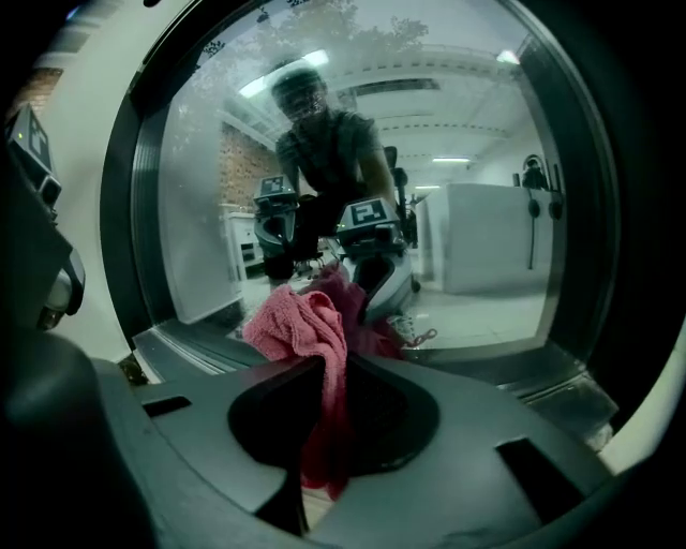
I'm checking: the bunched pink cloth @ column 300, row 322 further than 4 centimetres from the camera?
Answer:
yes
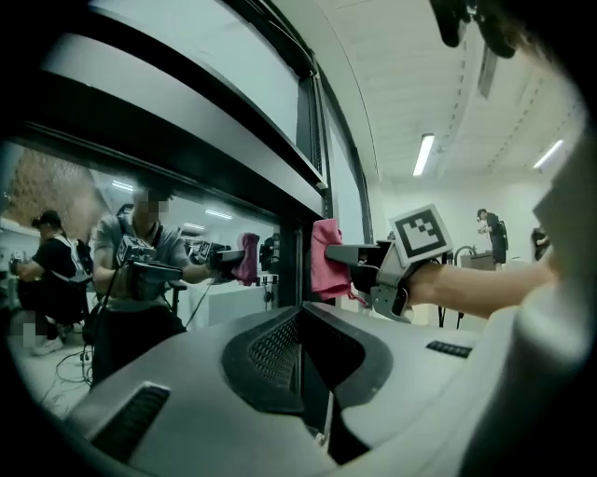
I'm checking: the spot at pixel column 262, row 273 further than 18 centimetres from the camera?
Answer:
yes
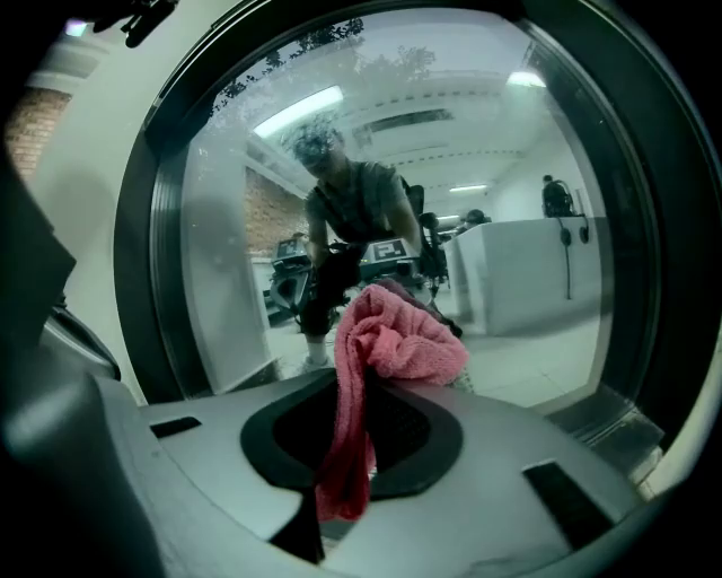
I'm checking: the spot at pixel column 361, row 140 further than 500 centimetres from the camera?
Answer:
no
